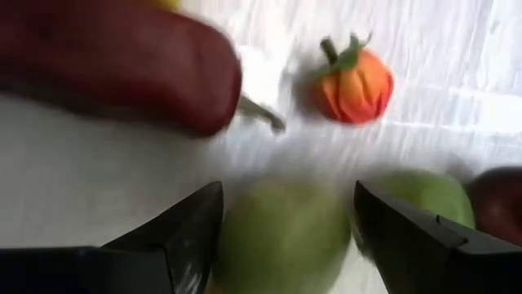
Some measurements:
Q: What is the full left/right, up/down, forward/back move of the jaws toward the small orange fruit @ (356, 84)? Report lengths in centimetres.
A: 2.5 cm to the right, 4.3 cm up, 0.6 cm forward
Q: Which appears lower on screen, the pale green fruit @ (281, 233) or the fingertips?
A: the pale green fruit @ (281, 233)
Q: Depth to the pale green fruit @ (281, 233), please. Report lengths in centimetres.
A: ~8.8 cm
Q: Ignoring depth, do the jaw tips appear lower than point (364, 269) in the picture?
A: no
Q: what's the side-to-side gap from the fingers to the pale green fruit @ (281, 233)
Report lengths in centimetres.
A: 0.4 cm to the left
